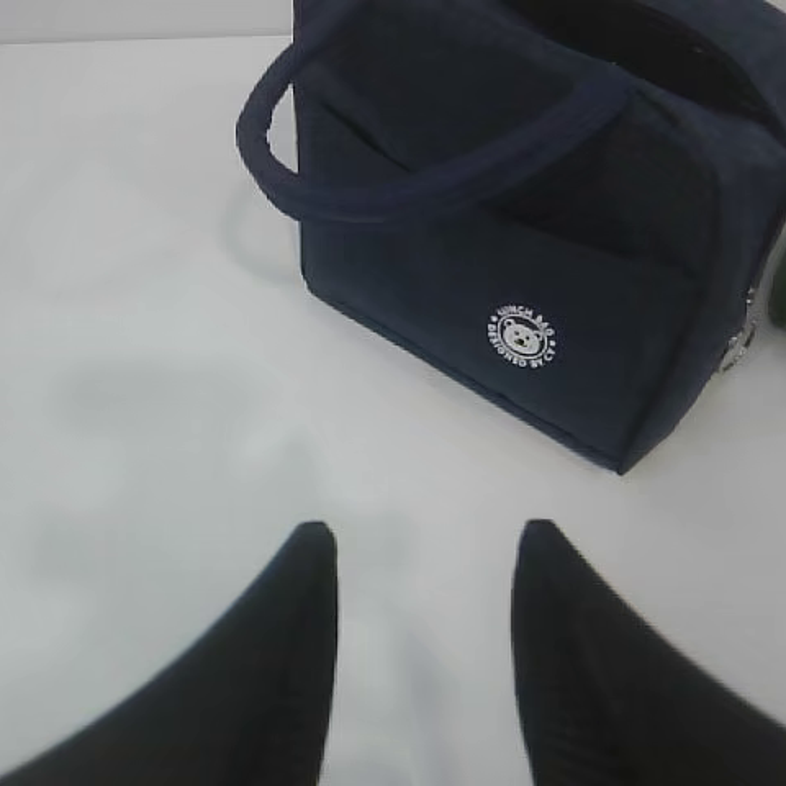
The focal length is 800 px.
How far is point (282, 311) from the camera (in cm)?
45.6
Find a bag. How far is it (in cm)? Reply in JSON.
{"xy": [573, 213], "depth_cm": 30.4}
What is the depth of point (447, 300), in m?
0.378
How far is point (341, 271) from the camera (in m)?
0.429
